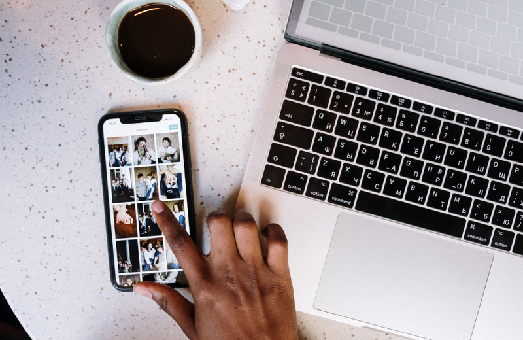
How far is the keyboard key at pixel (412, 216) away from the smartphone at pixel (136, 187)? No need to be exact.
23 cm.
Give the depth of the smartphone relative to the camera. No need to be exact.
32 cm.
Checking: how far is point (488, 45) from point (317, 136)? No need to be exact.
15 cm.
How far does the keyboard key at pixel (412, 216) lie from the point of view of this shot? No need to be exact.
31 cm.
How far away from the viewer does point (108, 74) sit? No need to be exact.
33 cm.
How far off is point (488, 45) from whoever took this picture? No need to be exact.
31 cm.
Could you estimate how far point (317, 136) is from the camera? No need to be exact.
30 cm.
